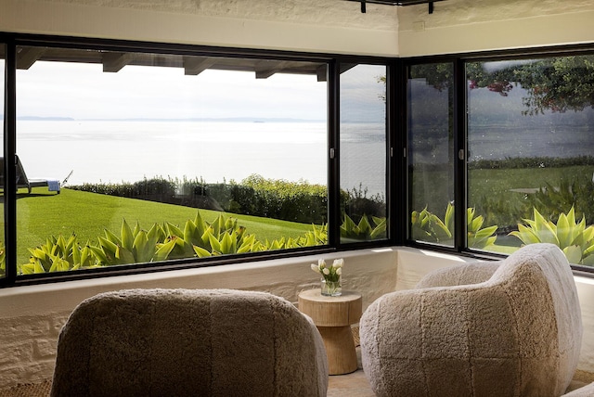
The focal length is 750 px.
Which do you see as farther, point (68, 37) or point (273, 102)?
point (273, 102)

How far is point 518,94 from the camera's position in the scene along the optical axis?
5816mm

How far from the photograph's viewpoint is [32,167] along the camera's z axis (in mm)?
5051

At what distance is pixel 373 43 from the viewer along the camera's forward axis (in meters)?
6.47

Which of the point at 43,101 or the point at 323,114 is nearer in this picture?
the point at 43,101

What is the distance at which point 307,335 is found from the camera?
2693 mm

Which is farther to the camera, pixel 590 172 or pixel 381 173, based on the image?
pixel 381 173

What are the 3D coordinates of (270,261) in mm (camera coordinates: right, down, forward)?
(-212, 503, 6035)

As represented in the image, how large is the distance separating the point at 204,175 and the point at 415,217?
2029 mm

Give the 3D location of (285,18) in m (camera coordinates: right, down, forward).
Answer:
(-0.09, -1.43, 5.98)

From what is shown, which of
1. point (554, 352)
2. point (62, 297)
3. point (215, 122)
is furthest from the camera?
point (215, 122)

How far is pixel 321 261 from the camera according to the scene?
520cm

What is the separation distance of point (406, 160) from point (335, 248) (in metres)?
1.05

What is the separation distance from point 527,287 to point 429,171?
2680 millimetres

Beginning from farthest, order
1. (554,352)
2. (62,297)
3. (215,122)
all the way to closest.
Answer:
(215,122), (62,297), (554,352)

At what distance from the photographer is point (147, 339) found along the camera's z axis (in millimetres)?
2543

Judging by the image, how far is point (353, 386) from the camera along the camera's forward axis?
4.88 metres

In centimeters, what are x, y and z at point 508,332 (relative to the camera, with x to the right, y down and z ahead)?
(110, 70, 391)

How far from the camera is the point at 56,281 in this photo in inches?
201

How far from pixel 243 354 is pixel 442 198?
13.8 ft

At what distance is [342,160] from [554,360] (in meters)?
2.91

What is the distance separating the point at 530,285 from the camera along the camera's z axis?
4.02 metres

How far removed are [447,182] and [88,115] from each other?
3.02 m
